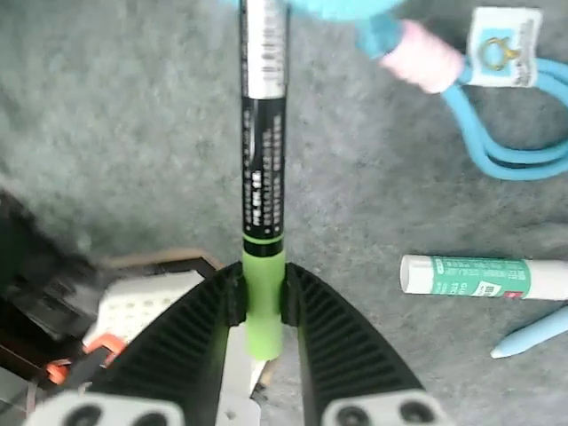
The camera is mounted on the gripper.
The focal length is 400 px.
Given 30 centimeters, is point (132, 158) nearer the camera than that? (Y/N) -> Y
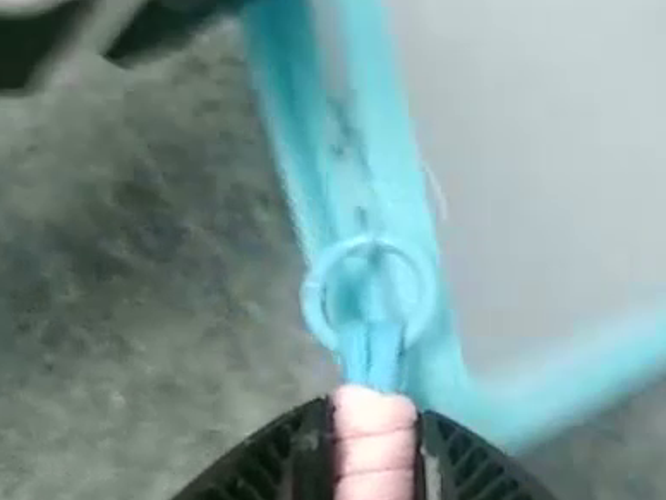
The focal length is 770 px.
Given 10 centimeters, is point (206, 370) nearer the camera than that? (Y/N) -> N
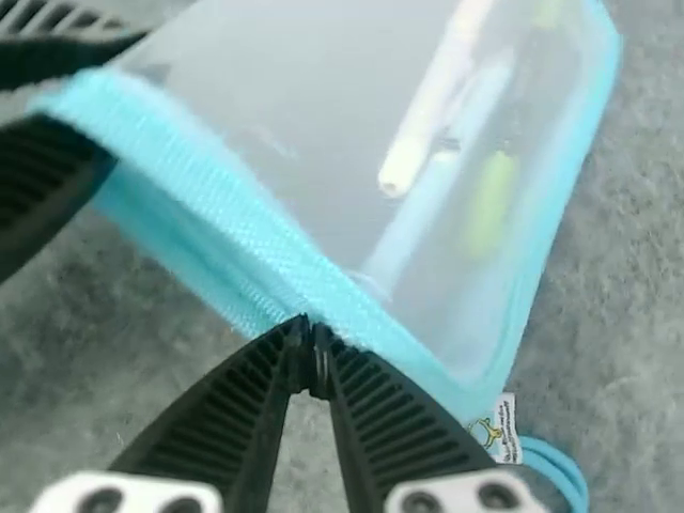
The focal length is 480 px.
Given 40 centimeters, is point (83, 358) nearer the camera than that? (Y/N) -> Y
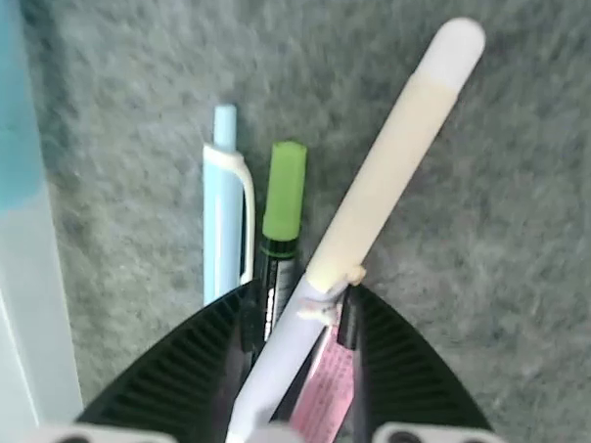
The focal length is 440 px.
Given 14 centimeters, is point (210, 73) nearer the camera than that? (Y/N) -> Y
